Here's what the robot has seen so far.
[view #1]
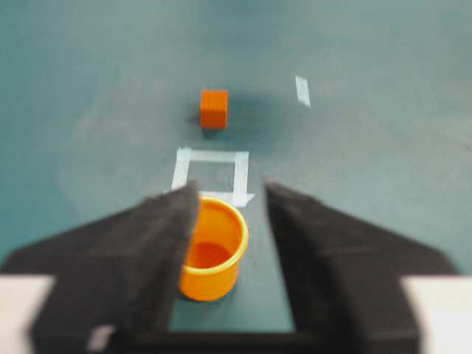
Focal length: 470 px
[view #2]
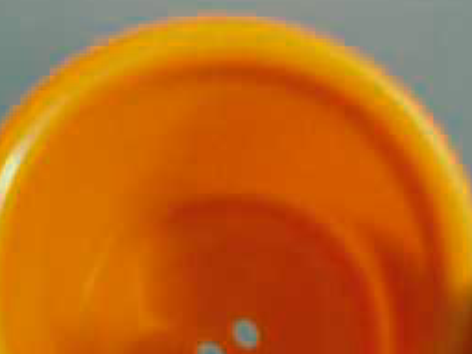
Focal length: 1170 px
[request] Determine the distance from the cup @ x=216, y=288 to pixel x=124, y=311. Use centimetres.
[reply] 1.3 cm
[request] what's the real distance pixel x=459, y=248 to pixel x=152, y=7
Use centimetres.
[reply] 12.8 cm
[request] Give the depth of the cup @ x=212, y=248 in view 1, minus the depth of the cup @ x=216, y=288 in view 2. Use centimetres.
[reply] 17.6 cm
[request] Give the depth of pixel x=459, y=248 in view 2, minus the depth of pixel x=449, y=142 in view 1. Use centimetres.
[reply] -30.0 cm
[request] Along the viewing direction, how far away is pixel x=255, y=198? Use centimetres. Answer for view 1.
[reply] 37.4 cm
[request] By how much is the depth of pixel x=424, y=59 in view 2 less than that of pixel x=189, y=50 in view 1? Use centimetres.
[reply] 28.9 cm
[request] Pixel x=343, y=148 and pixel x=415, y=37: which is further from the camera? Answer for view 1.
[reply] Pixel x=415, y=37
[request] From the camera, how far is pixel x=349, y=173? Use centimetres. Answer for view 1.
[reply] 39.2 cm
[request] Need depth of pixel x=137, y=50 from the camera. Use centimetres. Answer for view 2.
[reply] 12.9 cm
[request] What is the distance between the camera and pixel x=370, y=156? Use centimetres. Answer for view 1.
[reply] 40.8 cm
